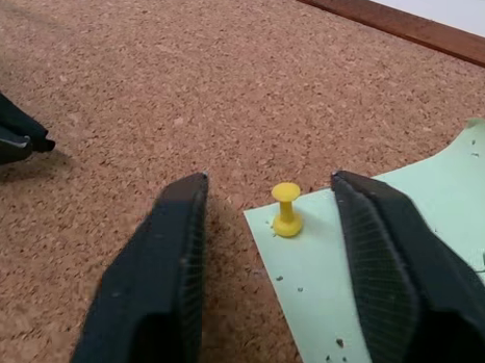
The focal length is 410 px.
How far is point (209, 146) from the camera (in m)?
0.12
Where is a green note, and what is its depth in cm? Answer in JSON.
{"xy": [443, 221], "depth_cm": 10.2}
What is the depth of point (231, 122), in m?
0.13
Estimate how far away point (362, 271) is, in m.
0.08
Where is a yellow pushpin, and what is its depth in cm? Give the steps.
Location: (286, 207)
Opposite edges: (286, 182), (288, 237)
Size in the image = √((288 − 286)² + (237 − 182)²) = 55 px
Physical size ≈ 1.4 cm
Depth = focal length × physical size / size in the image = 410 × 1.4 / 55 = 10.4 cm
